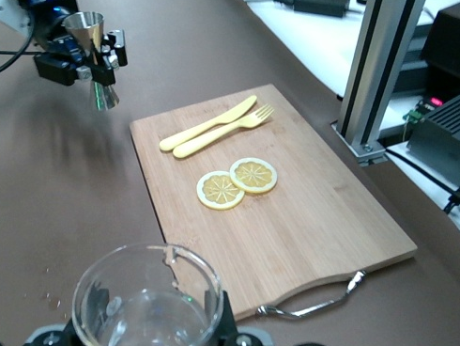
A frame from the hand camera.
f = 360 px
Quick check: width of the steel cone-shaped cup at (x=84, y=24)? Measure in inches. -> 1.7
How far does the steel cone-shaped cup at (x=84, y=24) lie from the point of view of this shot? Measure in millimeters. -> 432
